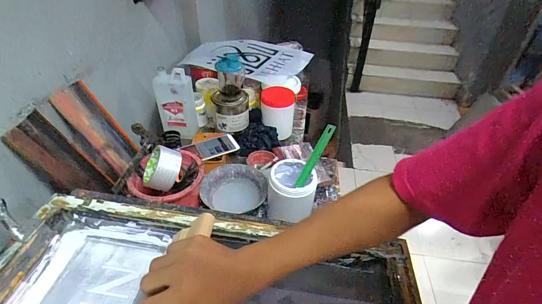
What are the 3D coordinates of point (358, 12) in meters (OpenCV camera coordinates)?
(0.695, -1.104, 2.366)

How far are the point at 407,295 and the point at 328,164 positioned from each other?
49.5 centimetres

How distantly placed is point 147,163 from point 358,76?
2231 millimetres

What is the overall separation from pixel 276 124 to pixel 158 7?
530 millimetres

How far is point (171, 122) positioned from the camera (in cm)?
91.0

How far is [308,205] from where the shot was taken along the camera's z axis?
0.736 m

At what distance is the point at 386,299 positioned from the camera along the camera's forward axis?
1.300ft

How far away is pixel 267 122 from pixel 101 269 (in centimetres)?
59.6

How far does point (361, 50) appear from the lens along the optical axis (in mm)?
2468

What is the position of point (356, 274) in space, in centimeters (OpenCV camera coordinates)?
(12.3, 17.6, 43.0)

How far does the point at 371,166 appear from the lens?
206.3 centimetres

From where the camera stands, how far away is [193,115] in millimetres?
939

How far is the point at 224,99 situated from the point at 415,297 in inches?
25.79

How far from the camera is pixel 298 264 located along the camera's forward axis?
35.9cm

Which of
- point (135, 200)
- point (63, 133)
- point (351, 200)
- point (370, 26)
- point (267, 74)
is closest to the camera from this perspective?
point (351, 200)

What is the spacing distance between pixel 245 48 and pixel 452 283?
1342mm

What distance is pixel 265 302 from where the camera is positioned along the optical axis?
0.410 metres

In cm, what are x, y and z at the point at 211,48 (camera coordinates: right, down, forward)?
(-21.7, -37.8, 109.6)

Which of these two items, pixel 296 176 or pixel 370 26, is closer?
pixel 296 176

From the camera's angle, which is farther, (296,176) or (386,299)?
(296,176)

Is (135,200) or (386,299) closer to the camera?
(386,299)

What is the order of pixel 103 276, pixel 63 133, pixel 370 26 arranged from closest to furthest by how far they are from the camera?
pixel 103 276
pixel 63 133
pixel 370 26

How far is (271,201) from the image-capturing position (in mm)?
730
